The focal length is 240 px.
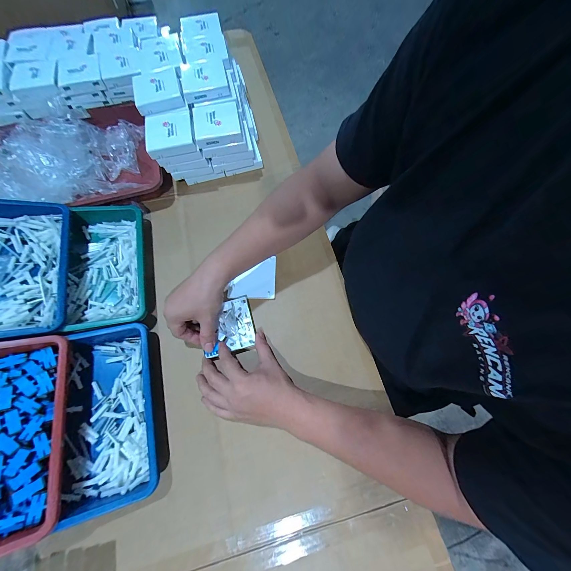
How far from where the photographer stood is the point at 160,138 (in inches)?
17.58

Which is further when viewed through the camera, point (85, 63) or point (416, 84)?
point (85, 63)

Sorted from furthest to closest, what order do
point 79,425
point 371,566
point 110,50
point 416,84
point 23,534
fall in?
point 110,50 → point 79,425 → point 371,566 → point 23,534 → point 416,84

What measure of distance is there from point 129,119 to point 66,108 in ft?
0.38

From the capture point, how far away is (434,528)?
33.1 centimetres

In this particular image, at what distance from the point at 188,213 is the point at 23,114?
406 millimetres

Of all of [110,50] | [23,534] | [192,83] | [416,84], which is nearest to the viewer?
[416,84]

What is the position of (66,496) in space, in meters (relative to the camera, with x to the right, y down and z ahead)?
(-0.291, 0.281, 0.326)

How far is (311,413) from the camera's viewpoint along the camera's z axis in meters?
0.33

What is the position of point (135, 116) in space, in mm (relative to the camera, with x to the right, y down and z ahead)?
(-360, -404, 586)

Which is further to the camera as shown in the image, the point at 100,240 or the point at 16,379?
the point at 100,240

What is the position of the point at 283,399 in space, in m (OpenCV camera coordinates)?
(-0.003, 0.158, 0.337)

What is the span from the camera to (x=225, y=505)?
345 millimetres

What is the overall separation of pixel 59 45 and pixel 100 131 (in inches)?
7.62

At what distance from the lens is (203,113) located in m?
0.48

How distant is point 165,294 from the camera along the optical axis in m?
0.48

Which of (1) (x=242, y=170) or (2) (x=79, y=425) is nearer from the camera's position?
(2) (x=79, y=425)

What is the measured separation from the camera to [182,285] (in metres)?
0.36

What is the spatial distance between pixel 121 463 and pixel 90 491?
1.90 inches

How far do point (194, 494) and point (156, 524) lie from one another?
0.194ft

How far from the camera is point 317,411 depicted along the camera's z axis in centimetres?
33.0

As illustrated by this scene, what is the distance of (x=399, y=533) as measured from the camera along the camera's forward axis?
32.8 centimetres

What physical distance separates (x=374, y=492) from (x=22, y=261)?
652 mm
